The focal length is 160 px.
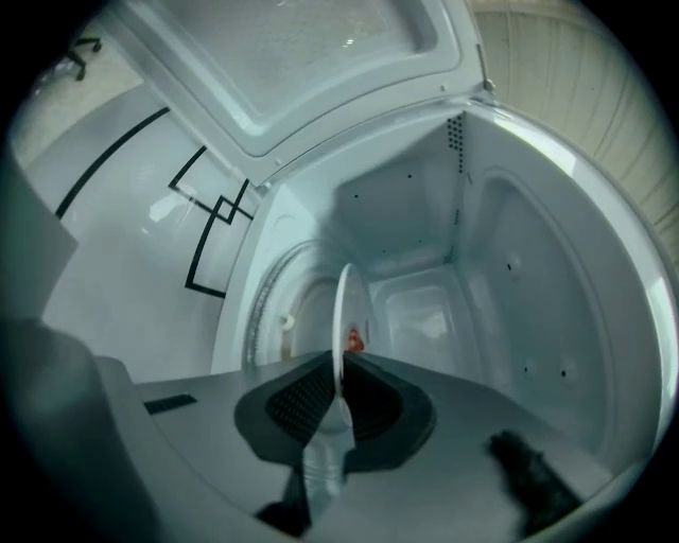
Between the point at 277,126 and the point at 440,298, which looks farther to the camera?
the point at 440,298

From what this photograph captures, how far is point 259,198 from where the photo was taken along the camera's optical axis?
0.541 feet

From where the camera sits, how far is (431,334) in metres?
0.26

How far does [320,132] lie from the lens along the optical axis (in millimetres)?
108

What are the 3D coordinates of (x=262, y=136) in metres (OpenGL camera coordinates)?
(-0.070, 0.119, -0.108)

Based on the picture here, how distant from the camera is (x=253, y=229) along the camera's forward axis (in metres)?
0.12

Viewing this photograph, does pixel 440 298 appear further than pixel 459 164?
Yes

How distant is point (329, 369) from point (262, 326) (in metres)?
0.05

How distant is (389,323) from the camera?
30.4cm

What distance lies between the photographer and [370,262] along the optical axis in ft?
0.97

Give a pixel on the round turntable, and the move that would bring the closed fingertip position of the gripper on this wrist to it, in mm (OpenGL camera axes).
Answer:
(278, 309), offset (-36, 27, 3)

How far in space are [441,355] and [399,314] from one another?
0.11 meters

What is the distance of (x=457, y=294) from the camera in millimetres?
260

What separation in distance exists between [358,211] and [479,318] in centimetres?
24.3

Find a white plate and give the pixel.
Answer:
(342, 318)

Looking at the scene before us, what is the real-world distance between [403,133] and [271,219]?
5.12 inches

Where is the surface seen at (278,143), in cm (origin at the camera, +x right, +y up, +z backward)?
(-5.7, 11.3, -11.5)

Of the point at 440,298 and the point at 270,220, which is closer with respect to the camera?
the point at 270,220

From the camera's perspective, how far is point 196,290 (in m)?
0.10
